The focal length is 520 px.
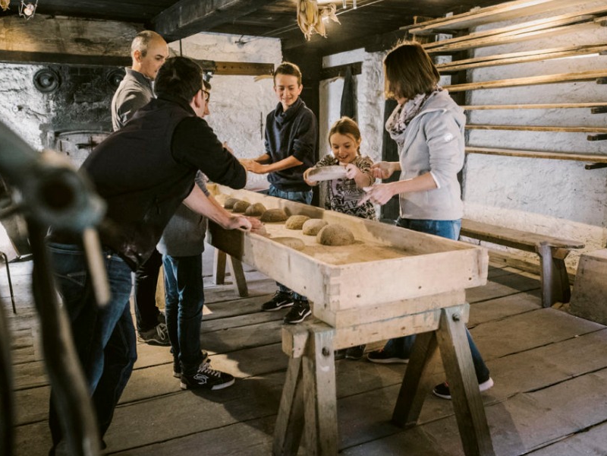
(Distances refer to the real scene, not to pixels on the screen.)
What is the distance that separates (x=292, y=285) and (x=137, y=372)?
56.9 inches

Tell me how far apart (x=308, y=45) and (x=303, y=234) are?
575cm

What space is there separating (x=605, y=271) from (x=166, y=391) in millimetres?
3131

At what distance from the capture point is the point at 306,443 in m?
2.01

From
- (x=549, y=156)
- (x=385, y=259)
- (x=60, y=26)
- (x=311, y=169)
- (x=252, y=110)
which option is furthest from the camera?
(x=252, y=110)

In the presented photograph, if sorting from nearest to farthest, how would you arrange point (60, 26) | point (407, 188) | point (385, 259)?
point (385, 259) → point (407, 188) → point (60, 26)

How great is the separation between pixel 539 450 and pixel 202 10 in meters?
4.35

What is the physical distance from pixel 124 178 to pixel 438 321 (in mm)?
1363

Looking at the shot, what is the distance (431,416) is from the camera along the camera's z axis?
257 centimetres

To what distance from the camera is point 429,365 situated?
231 centimetres

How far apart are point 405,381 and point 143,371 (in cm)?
159

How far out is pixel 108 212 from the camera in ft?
6.29

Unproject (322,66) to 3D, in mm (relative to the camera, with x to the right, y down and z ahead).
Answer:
(310, -2586, 8360)

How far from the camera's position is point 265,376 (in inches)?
119

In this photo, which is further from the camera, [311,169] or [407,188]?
[311,169]

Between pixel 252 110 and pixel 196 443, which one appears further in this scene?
pixel 252 110

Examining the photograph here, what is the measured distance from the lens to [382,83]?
718cm

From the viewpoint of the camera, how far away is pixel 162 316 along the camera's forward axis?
378cm

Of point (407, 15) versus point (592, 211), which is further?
point (407, 15)

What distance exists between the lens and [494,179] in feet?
18.6

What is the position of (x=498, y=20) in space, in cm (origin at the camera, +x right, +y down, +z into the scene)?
(196, -207, 523)

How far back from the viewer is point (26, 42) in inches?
230

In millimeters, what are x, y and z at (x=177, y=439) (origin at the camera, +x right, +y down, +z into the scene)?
(-582, 973, 2400)
